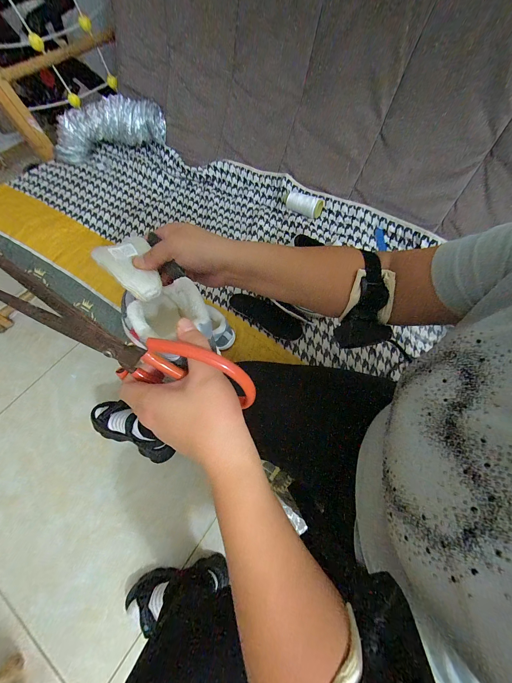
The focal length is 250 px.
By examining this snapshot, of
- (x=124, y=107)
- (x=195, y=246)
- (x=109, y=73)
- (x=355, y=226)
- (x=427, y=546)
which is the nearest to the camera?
(x=427, y=546)

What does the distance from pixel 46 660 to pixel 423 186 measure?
1.491 m

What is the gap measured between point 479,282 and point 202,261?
0.263 metres

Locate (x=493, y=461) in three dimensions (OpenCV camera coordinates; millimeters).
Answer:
(164, 83, 174)

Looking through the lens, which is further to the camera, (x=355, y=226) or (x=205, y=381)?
(x=355, y=226)

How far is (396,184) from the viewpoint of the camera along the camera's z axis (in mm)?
641

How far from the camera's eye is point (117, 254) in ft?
0.857

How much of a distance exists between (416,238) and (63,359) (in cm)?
121.4

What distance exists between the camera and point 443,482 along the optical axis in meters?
0.188

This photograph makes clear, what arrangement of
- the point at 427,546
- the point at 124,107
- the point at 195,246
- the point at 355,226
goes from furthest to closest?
the point at 124,107, the point at 355,226, the point at 195,246, the point at 427,546

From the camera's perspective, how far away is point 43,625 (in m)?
0.641

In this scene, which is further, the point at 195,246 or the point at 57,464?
the point at 57,464

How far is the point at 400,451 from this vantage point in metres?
0.225

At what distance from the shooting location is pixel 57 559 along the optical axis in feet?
2.311

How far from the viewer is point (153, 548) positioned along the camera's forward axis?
717mm

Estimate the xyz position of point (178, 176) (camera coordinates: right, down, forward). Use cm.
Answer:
(-25.5, -54.1, 82.8)

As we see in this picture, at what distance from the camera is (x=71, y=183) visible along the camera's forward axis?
0.795 meters

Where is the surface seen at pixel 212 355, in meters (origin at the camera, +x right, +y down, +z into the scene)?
(-0.033, 0.011, 0.188)

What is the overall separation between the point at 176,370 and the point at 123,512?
2.626 feet

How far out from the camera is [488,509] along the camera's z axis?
0.530 ft

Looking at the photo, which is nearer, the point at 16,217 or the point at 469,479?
the point at 469,479

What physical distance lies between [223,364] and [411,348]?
1.749 feet
